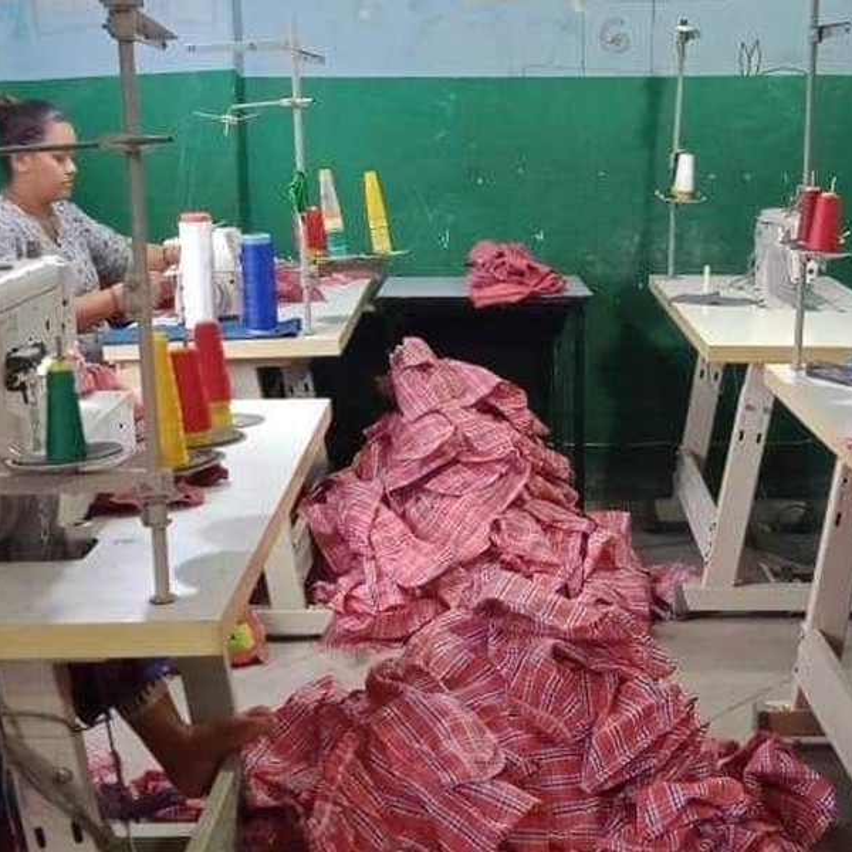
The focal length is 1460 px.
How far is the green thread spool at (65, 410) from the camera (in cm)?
156.2
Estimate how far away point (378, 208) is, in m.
4.03
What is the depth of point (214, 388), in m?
2.09
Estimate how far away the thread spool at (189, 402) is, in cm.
199.9
